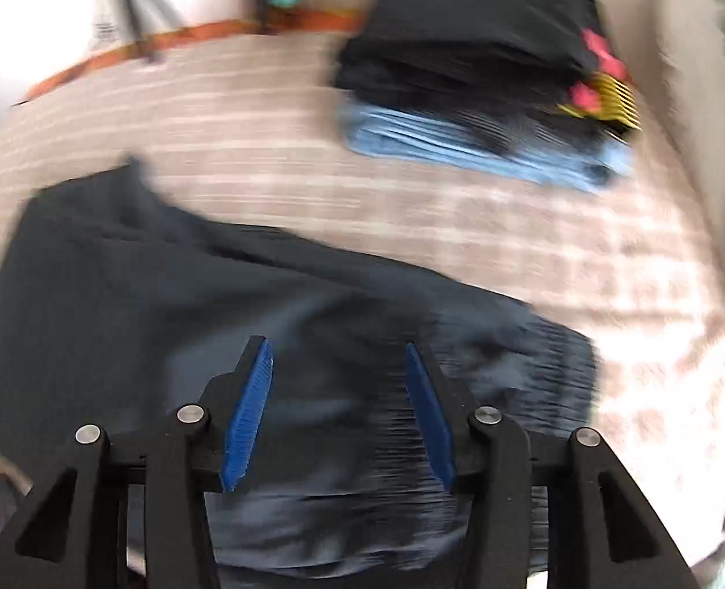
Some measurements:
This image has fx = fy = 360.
Between the spot at [554, 180] and the spot at [140, 34], how much farther out is the latter, in centimetres? 9.4
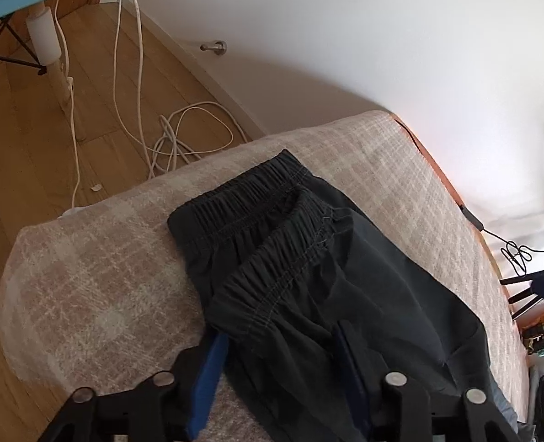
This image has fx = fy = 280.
Between the spot at [434, 287] and the spot at [512, 217], how much farther out is the latter, in centimetres? 25.7
